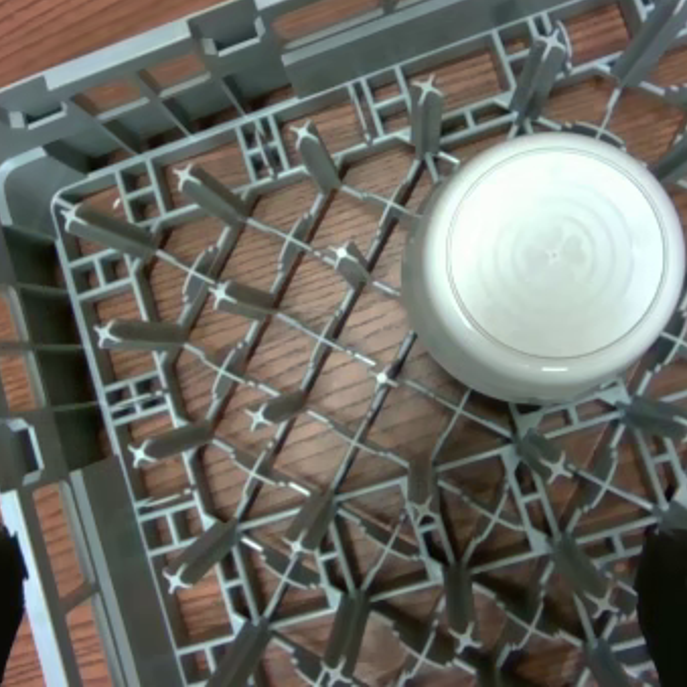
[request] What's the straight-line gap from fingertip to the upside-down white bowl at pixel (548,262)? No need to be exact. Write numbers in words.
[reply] Nineteen centimetres
